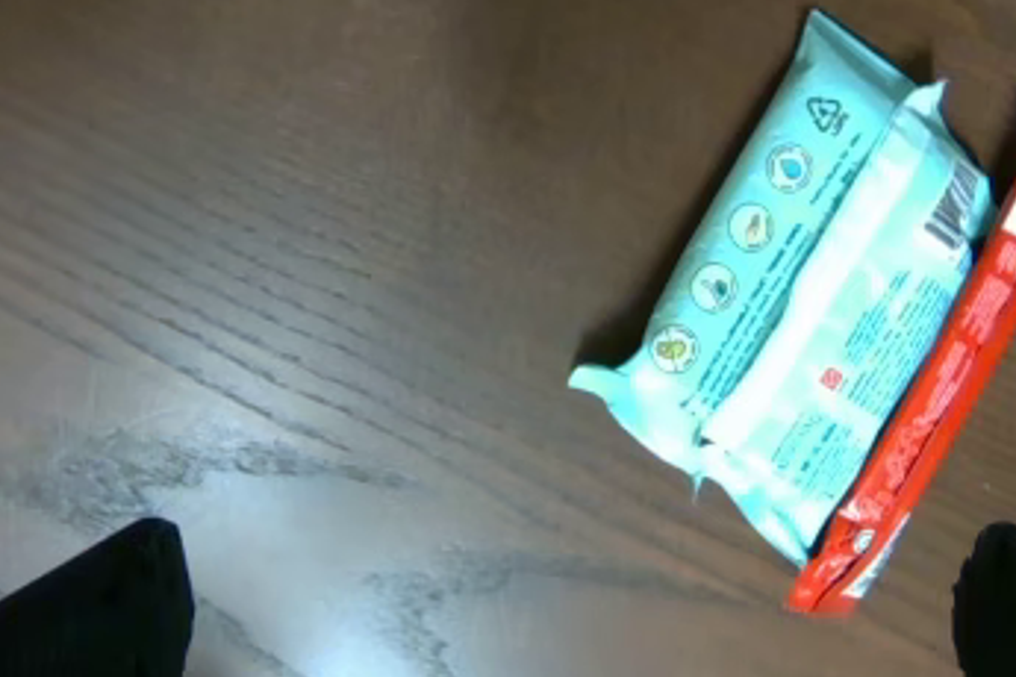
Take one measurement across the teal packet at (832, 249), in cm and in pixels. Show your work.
Real size ≈ 12.6 cm
Edge pixels: (687, 469), (941, 86)
Size in the image = √((941 - 687)² + (469 - 86)²) = 460 px
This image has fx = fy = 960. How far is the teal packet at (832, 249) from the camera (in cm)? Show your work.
Distance from the camera = focal length · real size / size in the image = 960 · 12.6 / 460 = 26.3 cm
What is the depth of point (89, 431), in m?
0.258
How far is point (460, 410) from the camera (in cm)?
27.0
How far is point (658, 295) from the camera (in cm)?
27.4
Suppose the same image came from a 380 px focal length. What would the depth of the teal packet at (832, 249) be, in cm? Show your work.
Distance from the camera = focal length · real size / size in the image = 380 · 12.6 / 460 = 10.4 cm
